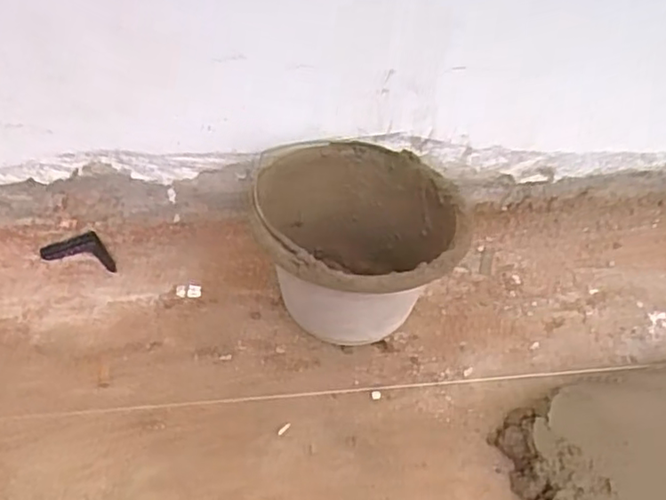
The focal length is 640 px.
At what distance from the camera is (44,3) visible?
78.3cm

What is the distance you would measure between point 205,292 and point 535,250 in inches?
20.29

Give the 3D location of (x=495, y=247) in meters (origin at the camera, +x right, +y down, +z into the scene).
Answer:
(0.255, -0.003, 1.010)

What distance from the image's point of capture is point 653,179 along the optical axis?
42.73 inches

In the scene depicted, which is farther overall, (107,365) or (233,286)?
(233,286)

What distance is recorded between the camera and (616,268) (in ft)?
3.240

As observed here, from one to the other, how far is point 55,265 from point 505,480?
653mm

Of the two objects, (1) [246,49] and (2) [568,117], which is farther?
(2) [568,117]

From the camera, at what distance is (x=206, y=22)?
78.8 cm

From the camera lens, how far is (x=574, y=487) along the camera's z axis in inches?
25.55

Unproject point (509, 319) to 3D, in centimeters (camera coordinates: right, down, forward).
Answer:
(24.4, 9.6, 89.0)

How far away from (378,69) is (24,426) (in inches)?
24.51

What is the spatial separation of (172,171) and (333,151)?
254 millimetres

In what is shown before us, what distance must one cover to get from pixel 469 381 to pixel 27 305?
572mm

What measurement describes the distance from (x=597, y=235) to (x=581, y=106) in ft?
0.697

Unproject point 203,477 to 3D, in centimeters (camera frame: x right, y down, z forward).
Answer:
(-13.7, 24.0, 68.2)

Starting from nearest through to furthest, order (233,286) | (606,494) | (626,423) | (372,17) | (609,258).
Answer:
(606,494) → (626,423) → (372,17) → (233,286) → (609,258)

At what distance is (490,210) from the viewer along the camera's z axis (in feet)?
3.545

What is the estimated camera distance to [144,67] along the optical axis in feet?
2.753

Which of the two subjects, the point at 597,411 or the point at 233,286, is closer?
the point at 597,411

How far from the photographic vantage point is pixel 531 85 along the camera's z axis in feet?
3.166

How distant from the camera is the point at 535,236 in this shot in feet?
3.421

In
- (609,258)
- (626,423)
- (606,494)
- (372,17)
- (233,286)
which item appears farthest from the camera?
(609,258)
